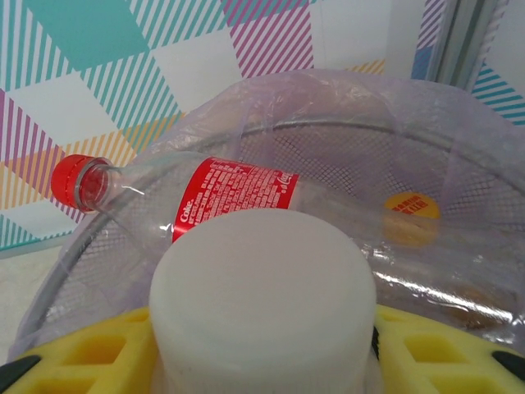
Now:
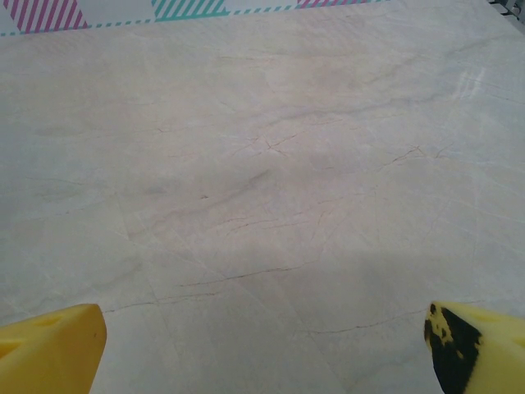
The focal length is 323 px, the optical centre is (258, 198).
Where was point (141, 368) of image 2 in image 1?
out of view
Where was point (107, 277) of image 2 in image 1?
out of view
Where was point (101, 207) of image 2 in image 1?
out of view
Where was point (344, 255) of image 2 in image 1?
out of view
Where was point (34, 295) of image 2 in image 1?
out of view
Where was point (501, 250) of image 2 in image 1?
out of view
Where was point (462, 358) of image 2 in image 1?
on the gripper
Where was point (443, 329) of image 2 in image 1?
on the gripper
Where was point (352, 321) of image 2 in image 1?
out of view
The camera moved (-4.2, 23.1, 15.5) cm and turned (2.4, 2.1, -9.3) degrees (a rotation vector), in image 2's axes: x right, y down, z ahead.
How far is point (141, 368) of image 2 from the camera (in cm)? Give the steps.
Match in image 1: out of view, so can't triangulate
Depth by eye ~ 14.3 cm
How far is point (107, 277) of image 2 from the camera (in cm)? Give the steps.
Match in image 1: out of view, so can't triangulate
Depth by eye ~ 17.3 cm
